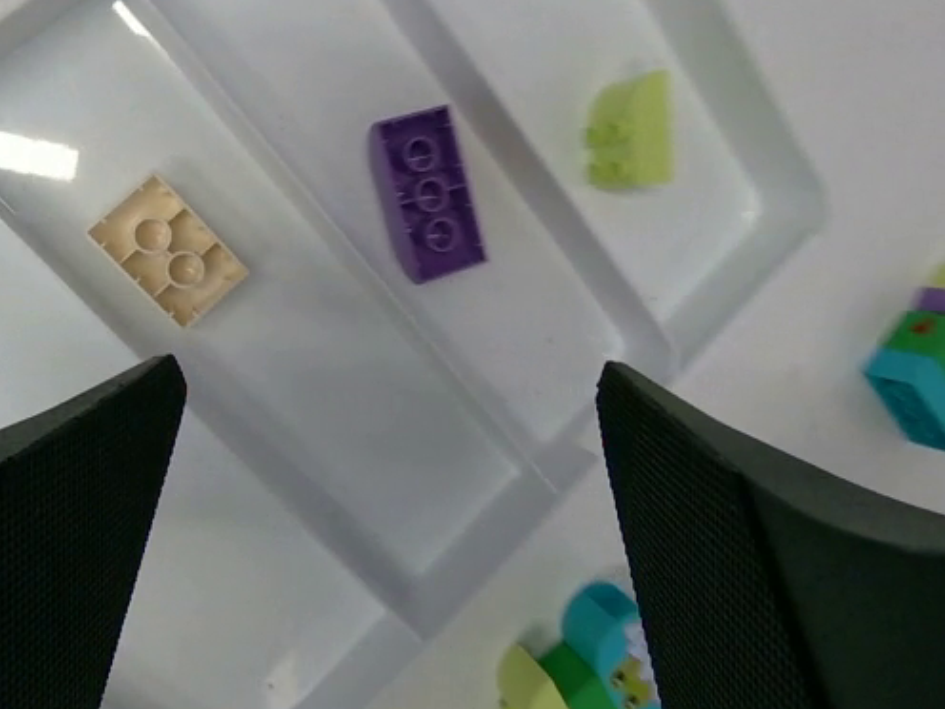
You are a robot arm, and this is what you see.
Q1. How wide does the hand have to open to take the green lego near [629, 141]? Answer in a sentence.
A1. From the image, the width of the green lego near [629, 141] is estimated at 1.4 in.

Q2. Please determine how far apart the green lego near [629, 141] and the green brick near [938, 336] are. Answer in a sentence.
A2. The direct distance between the green lego near [629, 141] and the green brick near [938, 336] works out to 9.1 in.

